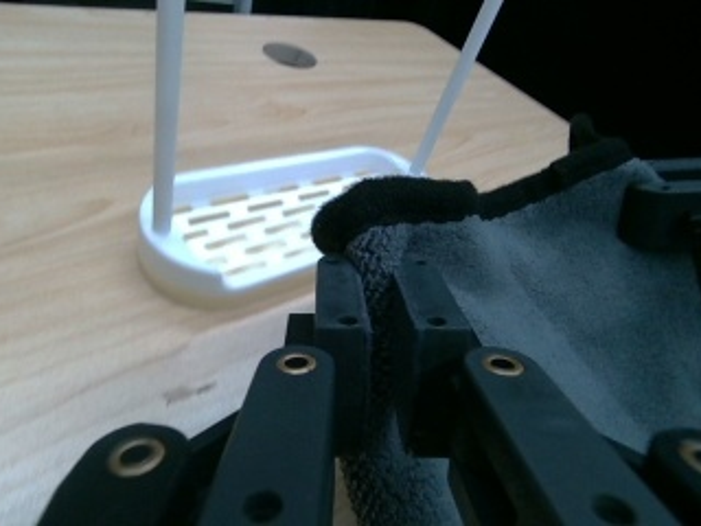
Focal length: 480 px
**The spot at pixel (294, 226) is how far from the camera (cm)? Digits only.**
24.2

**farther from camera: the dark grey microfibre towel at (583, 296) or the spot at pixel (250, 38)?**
spot at pixel (250, 38)

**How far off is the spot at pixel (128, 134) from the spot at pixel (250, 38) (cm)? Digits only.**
20.3

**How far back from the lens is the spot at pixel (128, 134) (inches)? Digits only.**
10.8

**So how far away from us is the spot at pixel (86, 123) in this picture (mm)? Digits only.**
269

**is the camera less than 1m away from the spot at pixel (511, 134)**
Yes.

